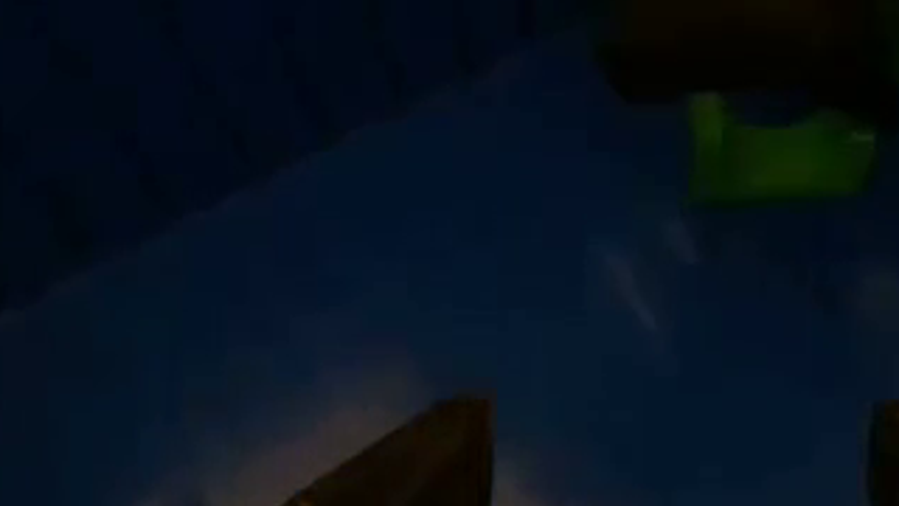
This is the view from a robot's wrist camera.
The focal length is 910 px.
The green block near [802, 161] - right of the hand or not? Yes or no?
Yes.

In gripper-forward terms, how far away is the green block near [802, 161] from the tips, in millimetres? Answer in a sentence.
Projected onto the approach axis, the distance from the fingertips to the green block near [802, 161] comes to 218 millimetres.

